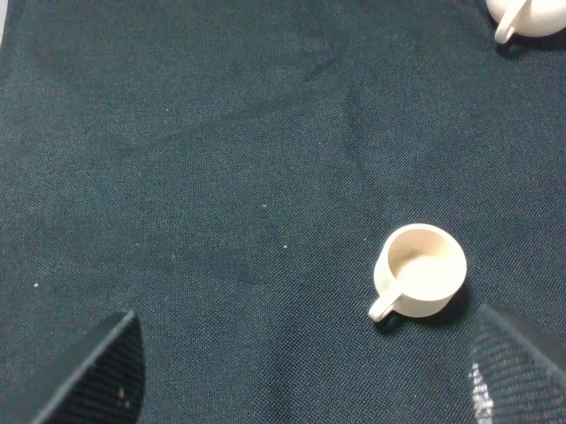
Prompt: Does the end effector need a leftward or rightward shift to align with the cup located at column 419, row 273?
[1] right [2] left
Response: [1] right

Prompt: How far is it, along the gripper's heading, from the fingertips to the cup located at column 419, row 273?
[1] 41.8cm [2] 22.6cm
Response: [2] 22.6cm

